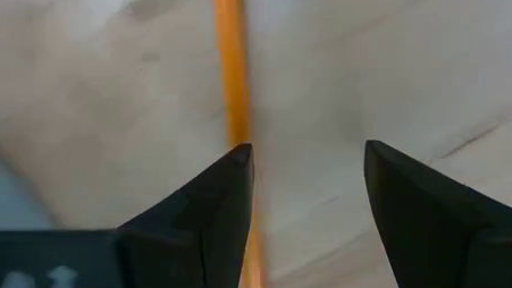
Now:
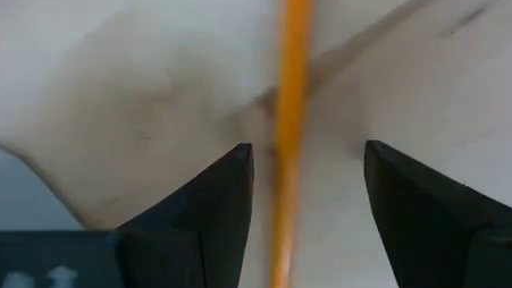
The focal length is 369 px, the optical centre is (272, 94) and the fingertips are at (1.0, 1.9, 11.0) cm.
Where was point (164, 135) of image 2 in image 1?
[45, 47]
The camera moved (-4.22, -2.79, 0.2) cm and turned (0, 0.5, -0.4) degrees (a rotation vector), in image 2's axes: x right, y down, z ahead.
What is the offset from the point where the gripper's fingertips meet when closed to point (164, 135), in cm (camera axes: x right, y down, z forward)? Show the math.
Same point in image 1: (45, 47)
Lens distortion: small
Without the rotation = (45, 47) rotated by (0, -0.5, 0.4) degrees = (41, 45)
Disparity in x = 41 - 164 = -123 px
Pixels from centre = 41 - 272 = -231 px
Depth = (focal length · move right - pixels from centre · move ahead) / disparity = (369 · (-4.22) - (-231) · 0.2) / (-123) = (-1557.18 - (-46.2)) / (-123) = -1510.98 / (-123) = 12.3 cm
Right of the camera = (x - centre x) · depth / focal length = (164 - 272) · 12.3 / 369 = -3.6 cm
Down from the camera = (y - centre y) · depth / focal length = (135 - 94) · 12.3 / 369 = 1.4 cm
Offset = (right, down, depth) - fingertips = (-3.6, 1.4, 12.3) - (1.0, 1.9, 11.0) = (-4.6, -0.5, 1.3) cm
Would closing now pinch that exact spot? maybe
